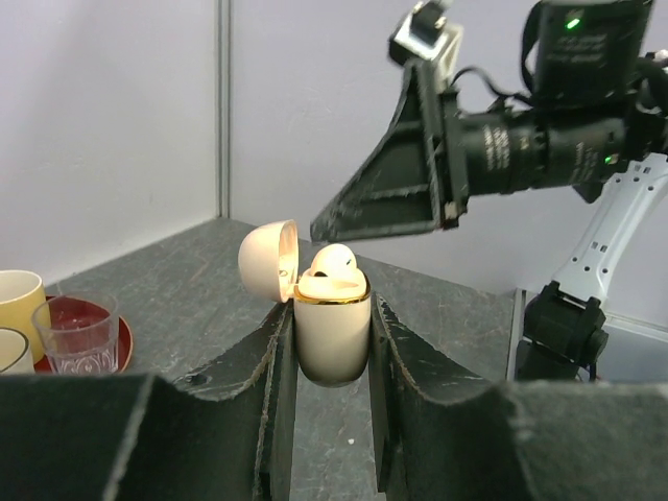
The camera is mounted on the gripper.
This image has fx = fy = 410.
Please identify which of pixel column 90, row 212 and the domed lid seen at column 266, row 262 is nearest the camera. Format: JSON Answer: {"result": "domed lid seen at column 266, row 262"}
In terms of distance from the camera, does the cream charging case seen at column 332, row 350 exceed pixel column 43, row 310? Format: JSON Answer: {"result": false}
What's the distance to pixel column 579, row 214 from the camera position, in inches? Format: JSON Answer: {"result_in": 29.1}
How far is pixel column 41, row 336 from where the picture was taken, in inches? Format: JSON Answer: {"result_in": 16.8}
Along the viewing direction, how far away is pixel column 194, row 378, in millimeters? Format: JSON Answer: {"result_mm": 76}
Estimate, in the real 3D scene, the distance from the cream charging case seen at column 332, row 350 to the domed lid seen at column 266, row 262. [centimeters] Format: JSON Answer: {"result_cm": 2.9}
